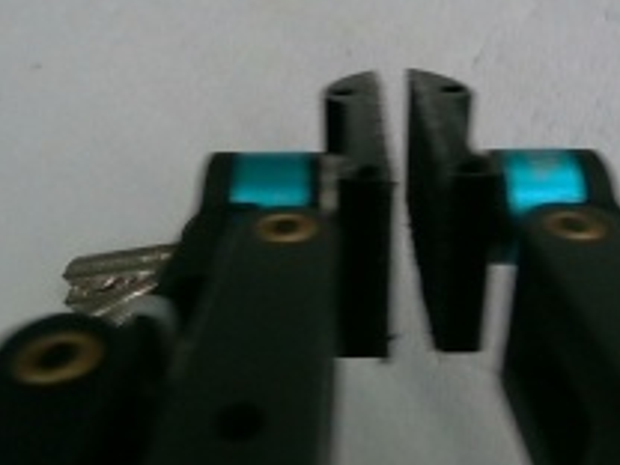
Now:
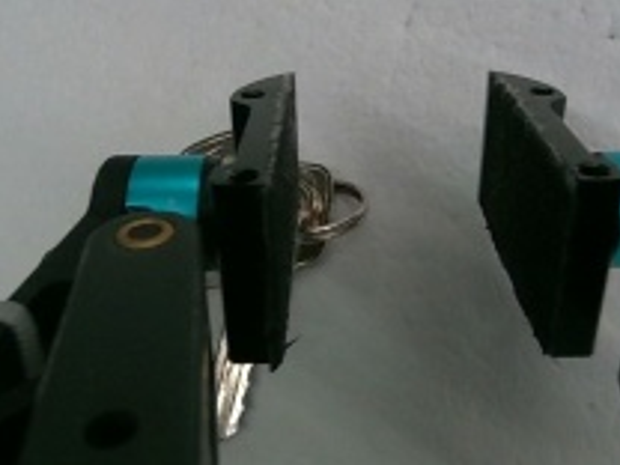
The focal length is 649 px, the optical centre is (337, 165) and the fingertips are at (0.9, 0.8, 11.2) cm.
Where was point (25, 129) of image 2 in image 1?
[118, 140]
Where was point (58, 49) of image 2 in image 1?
[172, 87]
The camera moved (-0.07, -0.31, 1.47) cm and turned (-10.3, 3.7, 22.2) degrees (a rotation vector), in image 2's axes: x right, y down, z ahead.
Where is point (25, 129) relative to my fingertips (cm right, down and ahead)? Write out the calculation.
In image 1: (118, 140)
Lens distortion: small, but the point shifts too little to triangulate reliably
Depth ≈ 13.9 cm
Right of the camera = (x − centre x) × depth ÷ focal length = (25 − 337) × 13.9 ÷ 649 = -6.7 cm
Down from the camera = (y − centre y) × depth ÷ focal length = (129 − 165) × 13.9 ÷ 649 = -0.8 cm
Offset = (right, down, depth) − fingertips = (-6.7, -0.8, 13.9) − (0.9, 0.8, 11.2) = (-7.6, -1.6, 2.7) cm
Between the fingers? no
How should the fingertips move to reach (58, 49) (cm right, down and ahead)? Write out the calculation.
In image 1: (172, 87)
Lens distortion: small
Corrected for the turn = (172, 87) rotated by (10.3, -3.7, -22.2) degrees = (81, 46)
Disparity in x = 81 − 58 = 23 px
Pixels from centre = 81 − 337 = -256 px
Depth = (focal length × move right − pixels from centre × move ahead) ÷ disparity = (649 × (-0.07) − (-256) × 1.47) ÷ 23 = (-45.43 − (-376.32)) ÷ 23 = 330.89 ÷ 23 = 14.4 cm
Right of the camera = (x − centre x) × depth ÷ focal length = (58 − 337) × 14.4 ÷ 649 = -6.2 cm
Down from the camera = (y − centre y) × depth ÷ focal length = (49 − 165) × 14.4 ÷ 649 = -2.6 cm
Offset = (right, down, depth) − fingertips = (-6.2, -2.6, 14.4) − (0.9, 0.8, 11.2) = (-7.1, -3.4, 3.2) cm
Between the fingers? no
